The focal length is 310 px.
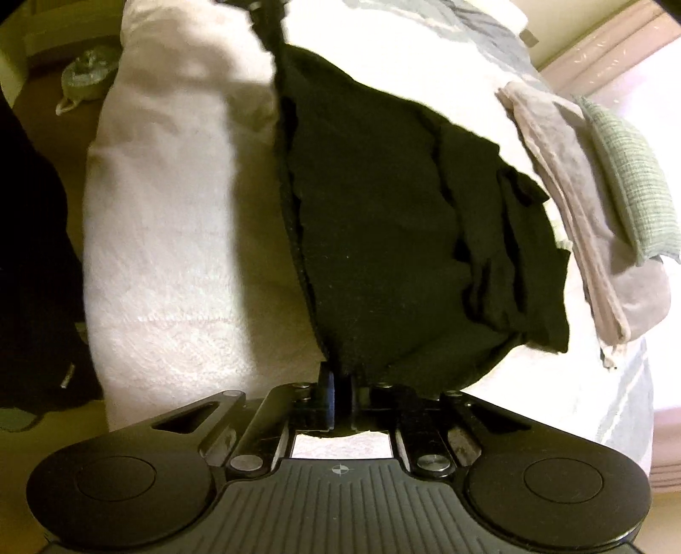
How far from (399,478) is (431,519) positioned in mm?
12

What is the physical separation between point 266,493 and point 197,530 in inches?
0.60

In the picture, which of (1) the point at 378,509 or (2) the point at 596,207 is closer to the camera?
(1) the point at 378,509

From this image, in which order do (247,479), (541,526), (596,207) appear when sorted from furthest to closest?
1. (596,207)
2. (247,479)
3. (541,526)

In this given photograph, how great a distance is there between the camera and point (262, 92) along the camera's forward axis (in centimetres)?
23.7

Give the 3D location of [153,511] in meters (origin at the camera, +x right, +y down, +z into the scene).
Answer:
(-0.031, 0.038, 0.039)

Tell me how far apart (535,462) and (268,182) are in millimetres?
214

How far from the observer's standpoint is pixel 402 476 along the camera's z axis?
0.178 ft

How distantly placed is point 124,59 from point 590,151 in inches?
34.79

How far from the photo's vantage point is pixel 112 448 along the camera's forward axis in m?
0.052

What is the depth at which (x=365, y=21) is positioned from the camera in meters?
0.373

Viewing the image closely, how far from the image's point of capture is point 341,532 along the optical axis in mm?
41

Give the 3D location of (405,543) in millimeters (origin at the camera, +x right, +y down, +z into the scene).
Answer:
(11, 40, 38)

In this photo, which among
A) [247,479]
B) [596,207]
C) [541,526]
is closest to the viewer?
[541,526]

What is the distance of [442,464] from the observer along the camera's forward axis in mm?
57

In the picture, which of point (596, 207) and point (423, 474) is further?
point (596, 207)

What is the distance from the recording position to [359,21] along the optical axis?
366 millimetres

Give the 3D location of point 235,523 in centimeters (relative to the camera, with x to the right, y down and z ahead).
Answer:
(-1.7, 3.8, 4.2)

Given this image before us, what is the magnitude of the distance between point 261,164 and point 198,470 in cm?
20.7

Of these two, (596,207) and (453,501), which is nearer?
(453,501)

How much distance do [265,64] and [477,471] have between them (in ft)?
1.118

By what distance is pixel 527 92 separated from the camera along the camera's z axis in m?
0.568

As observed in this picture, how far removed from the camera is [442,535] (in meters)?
0.039
